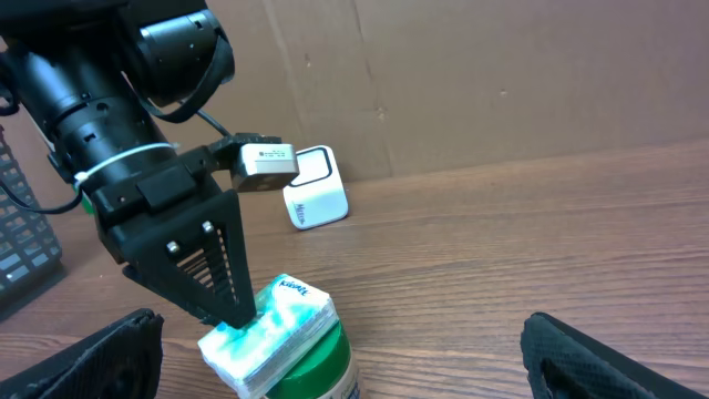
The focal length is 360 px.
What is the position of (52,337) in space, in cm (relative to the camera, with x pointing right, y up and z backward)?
(-38.9, -18.2, -46.3)

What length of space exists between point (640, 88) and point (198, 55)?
56.4 centimetres

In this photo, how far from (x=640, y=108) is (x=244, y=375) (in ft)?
1.978

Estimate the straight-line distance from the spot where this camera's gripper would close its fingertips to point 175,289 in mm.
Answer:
135

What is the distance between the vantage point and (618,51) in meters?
0.477

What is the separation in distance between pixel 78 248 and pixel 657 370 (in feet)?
2.994

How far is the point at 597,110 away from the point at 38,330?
0.846 m

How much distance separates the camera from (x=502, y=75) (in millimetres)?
530

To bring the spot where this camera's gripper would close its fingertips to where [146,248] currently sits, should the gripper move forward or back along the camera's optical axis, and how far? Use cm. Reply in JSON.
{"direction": "forward", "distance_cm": 8.7}

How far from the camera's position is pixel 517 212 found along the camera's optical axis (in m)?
0.451

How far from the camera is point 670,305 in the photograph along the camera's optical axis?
28.3 centimetres

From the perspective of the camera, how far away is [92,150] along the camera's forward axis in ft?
0.656

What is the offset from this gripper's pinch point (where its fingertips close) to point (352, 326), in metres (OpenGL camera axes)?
(0.002, -0.090, -0.256)

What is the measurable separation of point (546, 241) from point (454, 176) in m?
0.220

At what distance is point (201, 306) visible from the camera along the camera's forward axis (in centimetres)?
20.0

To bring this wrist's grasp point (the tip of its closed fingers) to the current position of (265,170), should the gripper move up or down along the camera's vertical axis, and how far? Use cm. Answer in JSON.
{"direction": "up", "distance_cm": 5.4}

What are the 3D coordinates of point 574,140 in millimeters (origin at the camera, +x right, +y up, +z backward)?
(341, 89, -546)

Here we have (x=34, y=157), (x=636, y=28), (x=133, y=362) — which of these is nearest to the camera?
(x=133, y=362)

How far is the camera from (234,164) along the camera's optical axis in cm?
25.7

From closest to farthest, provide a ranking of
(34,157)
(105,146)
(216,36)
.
(105,146), (216,36), (34,157)

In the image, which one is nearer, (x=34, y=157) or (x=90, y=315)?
(x=90, y=315)

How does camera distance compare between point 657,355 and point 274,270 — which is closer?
point 657,355

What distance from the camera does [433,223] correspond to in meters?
0.480

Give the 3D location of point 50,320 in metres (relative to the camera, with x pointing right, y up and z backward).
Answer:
(-0.425, -0.173, -0.502)

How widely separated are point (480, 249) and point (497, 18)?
1.074 feet

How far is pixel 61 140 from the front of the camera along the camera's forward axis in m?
0.202
